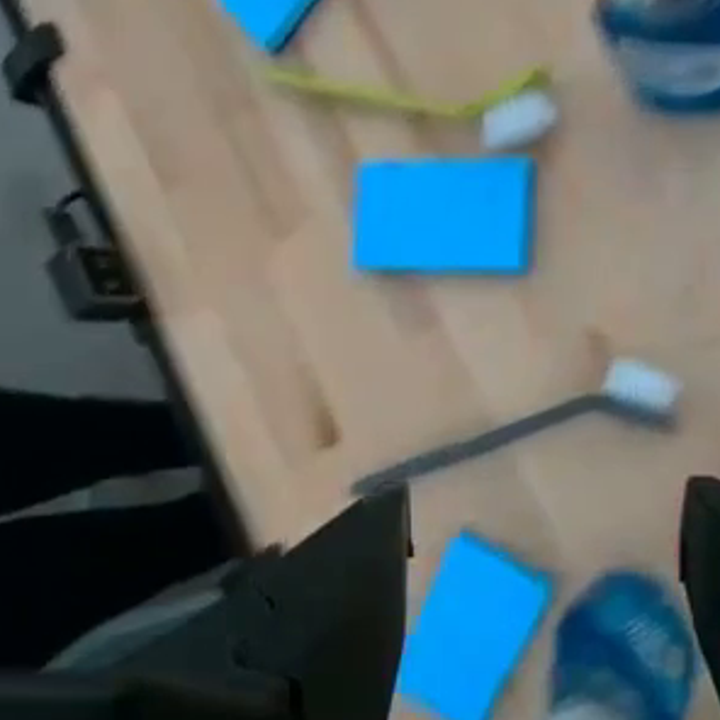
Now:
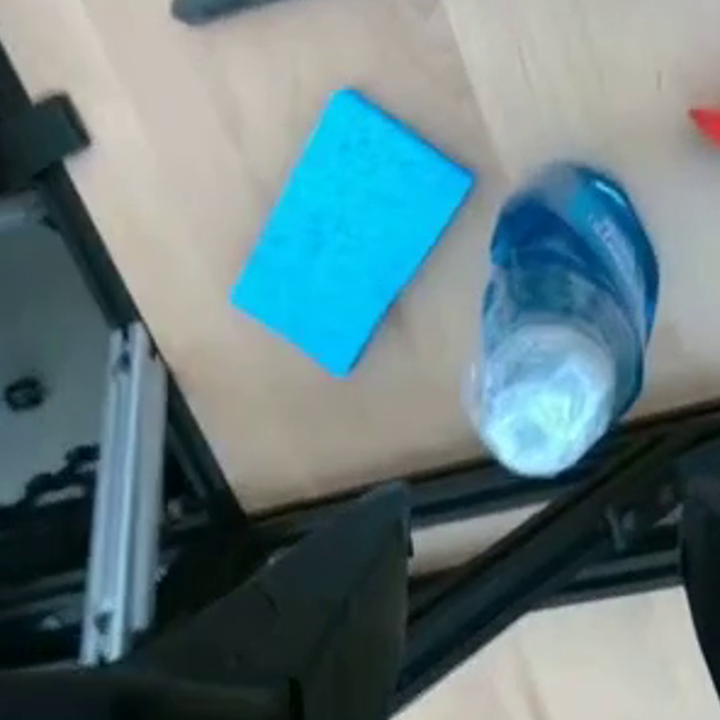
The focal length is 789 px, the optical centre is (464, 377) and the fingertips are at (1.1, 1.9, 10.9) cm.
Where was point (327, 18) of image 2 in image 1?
[447, 484]
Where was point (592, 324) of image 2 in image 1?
[608, 702]
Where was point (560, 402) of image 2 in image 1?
out of view
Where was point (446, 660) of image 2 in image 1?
out of view
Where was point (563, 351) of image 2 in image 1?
out of view
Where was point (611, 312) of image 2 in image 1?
[624, 690]
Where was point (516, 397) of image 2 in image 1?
out of view
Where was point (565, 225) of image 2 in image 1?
[596, 627]
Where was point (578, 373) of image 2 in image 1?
out of view
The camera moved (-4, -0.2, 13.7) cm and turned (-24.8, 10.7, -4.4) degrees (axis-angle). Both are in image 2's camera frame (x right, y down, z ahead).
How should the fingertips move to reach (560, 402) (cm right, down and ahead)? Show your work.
Match in image 1: out of view, so can't triangulate
Depth by eye ≈ 16.3 cm
Right of the camera = (x - centre x) * depth / focal length = (560 - 464) * 16.3 / 789 = 2.0 cm
Down from the camera = (y - centre y) * depth / focal length = (402 - 377) * 16.3 / 789 = 0.5 cm
From the fingertips = (right, down, depth) - fingertips = (2.0, 0.5, 16.3) - (1.1, 1.9, 10.9) = (0.9, -1.4, 5.4) cm
If I closed now, would that point be between the fingertips? no
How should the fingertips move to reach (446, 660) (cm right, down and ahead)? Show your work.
Match in image 1: out of view, so can't triangulate
Depth by eye ≈ 26.4 cm
Right of the camera = (x - centre x) * depth / focal length = (446 - 464) * 26.4 / 789 = -0.6 cm
Down from the camera = (y - centre y) * depth / focal length = (660 - 377) * 26.4 / 789 = 9.5 cm
From the fingertips = (right, down, depth) - fingertips = (-0.6, 9.5, 26.4) - (1.1, 1.9, 10.9) = (-1.7, 7.6, 15.5) cm
If I closed now, would that point be between the fingertips? no
